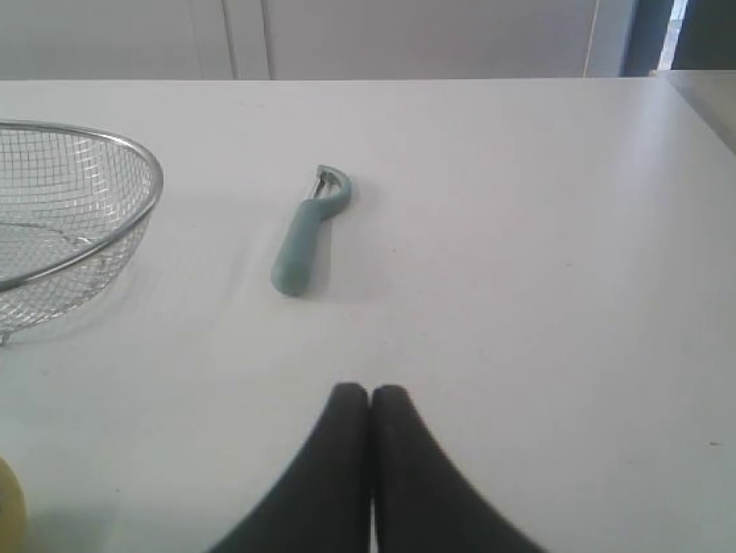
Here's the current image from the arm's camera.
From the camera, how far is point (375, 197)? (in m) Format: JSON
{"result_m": 0.503}
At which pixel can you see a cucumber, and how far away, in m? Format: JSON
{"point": null, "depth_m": null}
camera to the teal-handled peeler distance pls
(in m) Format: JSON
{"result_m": 0.433}
